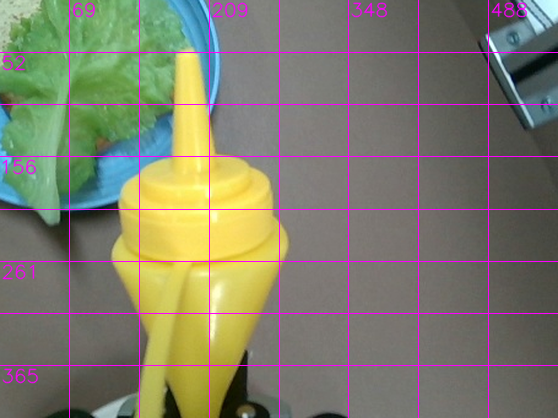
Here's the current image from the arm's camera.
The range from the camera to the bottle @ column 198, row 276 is 11.0 cm.
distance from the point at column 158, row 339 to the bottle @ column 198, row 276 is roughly 1.8 cm
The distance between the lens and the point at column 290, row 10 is 35.8 cm.
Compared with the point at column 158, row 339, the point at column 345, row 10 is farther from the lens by 26.9 cm.
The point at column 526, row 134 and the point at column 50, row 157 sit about 34.5 cm from each other.
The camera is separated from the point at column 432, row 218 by 35.9 cm.
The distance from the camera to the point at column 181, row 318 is 11.1 cm.
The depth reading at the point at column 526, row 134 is 38.2 cm.
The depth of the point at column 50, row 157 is 24.9 cm.
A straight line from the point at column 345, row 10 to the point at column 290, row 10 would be 4.3 cm long.
